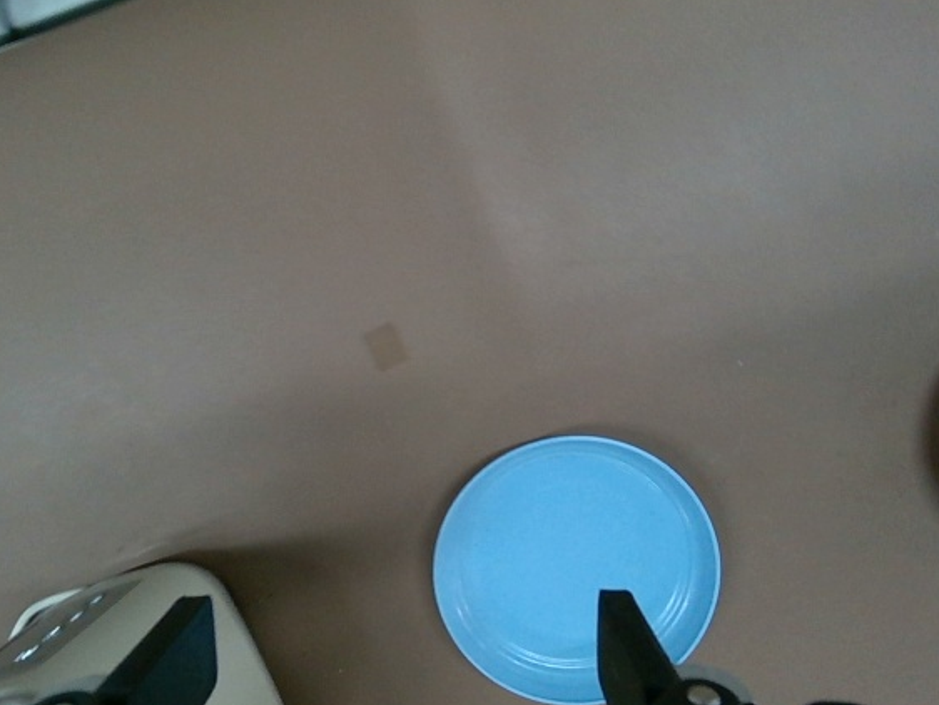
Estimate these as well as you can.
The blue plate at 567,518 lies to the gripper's right.
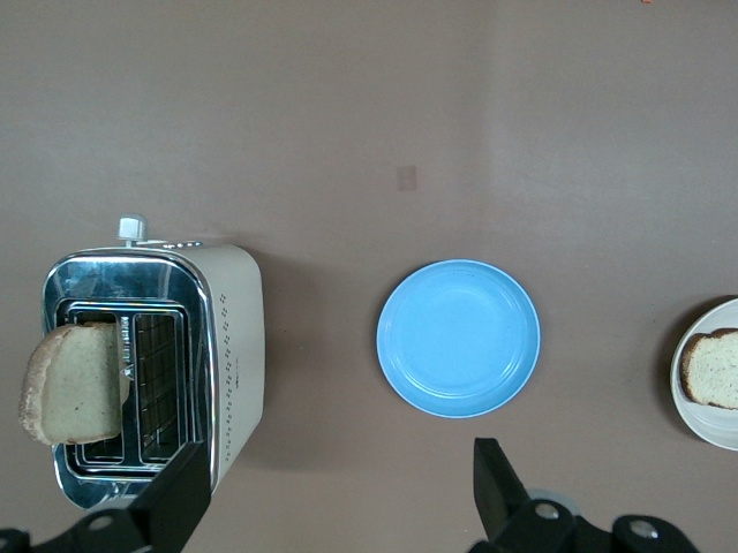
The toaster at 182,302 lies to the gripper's left.
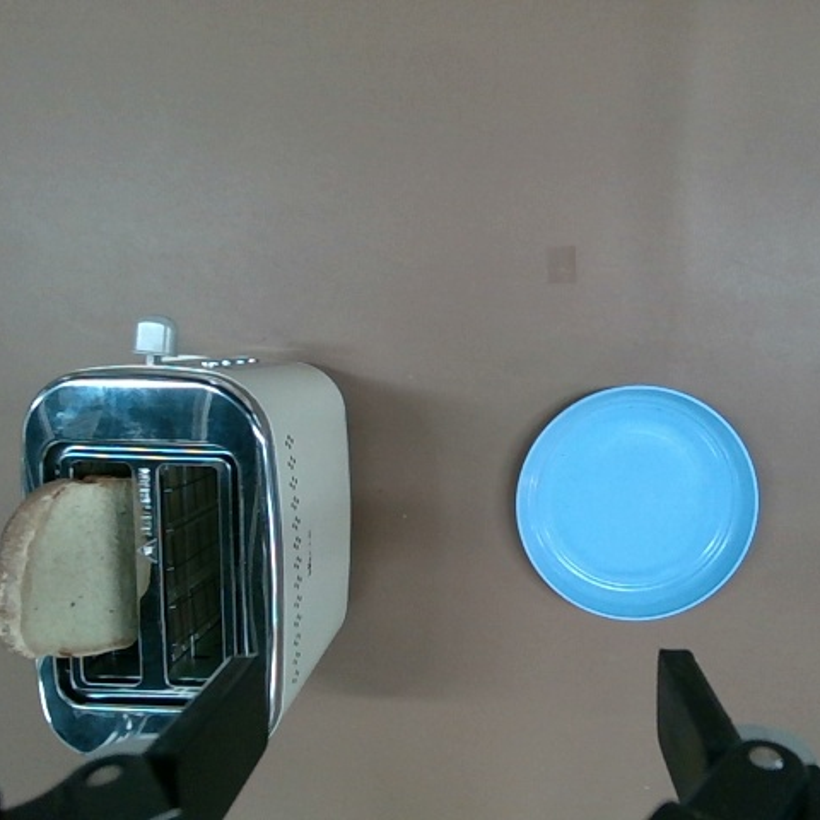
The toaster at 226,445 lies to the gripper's left.
